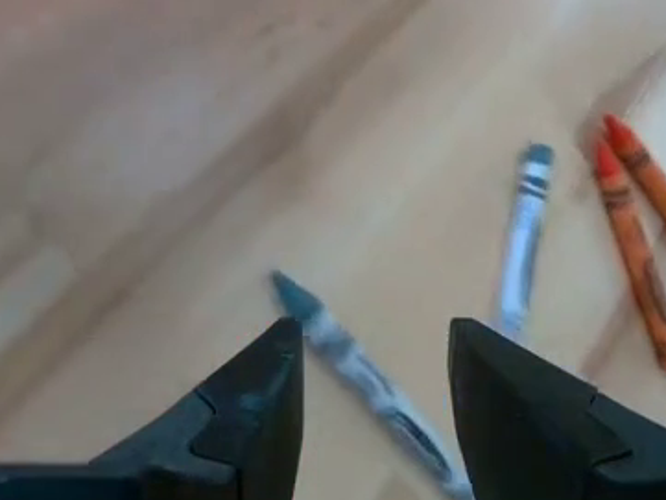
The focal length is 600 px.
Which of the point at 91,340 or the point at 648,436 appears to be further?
the point at 91,340

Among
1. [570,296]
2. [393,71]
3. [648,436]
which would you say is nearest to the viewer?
[648,436]

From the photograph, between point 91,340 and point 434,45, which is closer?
point 91,340

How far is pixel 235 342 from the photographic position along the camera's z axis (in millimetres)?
143

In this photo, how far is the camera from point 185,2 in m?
0.14

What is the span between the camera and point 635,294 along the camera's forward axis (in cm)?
22.2

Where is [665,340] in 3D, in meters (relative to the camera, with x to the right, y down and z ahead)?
(0.123, 0.033, 0.221)

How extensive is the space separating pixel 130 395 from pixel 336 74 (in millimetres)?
96

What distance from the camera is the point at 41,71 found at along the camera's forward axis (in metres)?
0.12

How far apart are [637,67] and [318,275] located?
16.2 centimetres

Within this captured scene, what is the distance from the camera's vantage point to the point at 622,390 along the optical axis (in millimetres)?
216

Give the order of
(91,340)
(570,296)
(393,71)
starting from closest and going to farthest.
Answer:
1. (91,340)
2. (393,71)
3. (570,296)

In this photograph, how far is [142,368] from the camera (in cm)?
13.2

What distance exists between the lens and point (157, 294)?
0.13 meters

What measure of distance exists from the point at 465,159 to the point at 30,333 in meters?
0.13

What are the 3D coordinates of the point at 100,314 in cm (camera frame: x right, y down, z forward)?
(-5.0, 1.4, 12.8)

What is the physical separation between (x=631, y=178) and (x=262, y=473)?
20.3 cm

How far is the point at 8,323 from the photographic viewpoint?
0.12 meters

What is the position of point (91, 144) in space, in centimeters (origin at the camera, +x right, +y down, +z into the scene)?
(-5.2, -2.3, 12.8)

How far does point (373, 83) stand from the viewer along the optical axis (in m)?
0.17

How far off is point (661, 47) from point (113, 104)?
0.22 meters

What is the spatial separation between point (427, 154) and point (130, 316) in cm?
9.5

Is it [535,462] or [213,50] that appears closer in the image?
[535,462]
